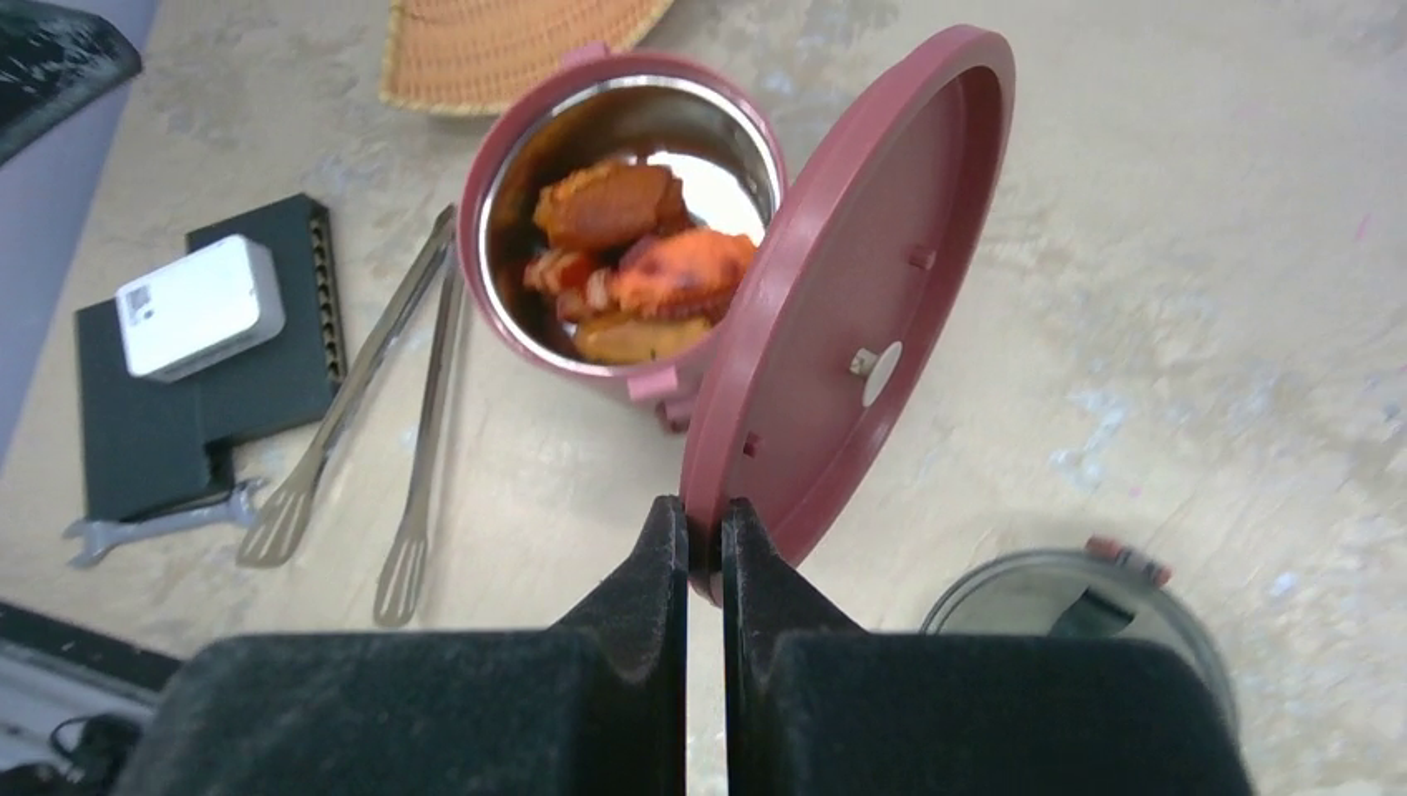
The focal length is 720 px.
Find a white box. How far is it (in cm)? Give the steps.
Pixel: (203, 307)
Endpoints: (178, 261), (220, 360)
Size in pixels = √((220 − 178)² + (360 − 261)²) = 108 px
Real size ≈ 7.4 cm
Depth = focal length × real size / size in pixels = 720 × 7.4 / 108 = 49.3 cm
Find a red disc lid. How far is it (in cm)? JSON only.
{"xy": [828, 332], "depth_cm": 18.4}
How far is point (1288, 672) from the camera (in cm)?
36.6
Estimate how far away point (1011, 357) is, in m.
0.432
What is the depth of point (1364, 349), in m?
0.400
